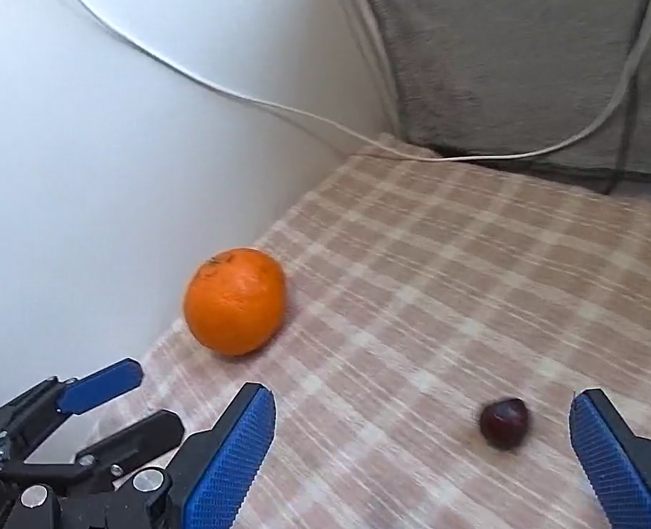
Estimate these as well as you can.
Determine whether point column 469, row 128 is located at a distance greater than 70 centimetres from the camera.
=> No
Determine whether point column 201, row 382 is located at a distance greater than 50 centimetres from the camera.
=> No
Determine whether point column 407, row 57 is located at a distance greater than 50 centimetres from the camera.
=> No
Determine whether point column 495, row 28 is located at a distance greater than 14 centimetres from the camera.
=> Yes
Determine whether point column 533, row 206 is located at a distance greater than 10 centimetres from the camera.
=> Yes
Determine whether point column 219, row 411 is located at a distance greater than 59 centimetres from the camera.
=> No
